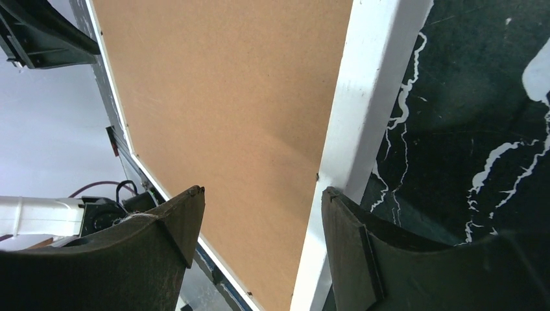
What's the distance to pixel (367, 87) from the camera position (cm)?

approximately 11.3 cm

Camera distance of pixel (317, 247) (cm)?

approximately 17.9 cm

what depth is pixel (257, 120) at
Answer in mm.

approximately 191 mm

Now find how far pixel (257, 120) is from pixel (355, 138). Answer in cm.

approximately 8.2 cm

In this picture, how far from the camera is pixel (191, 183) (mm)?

approximately 335 mm

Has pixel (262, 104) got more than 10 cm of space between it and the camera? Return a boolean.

true

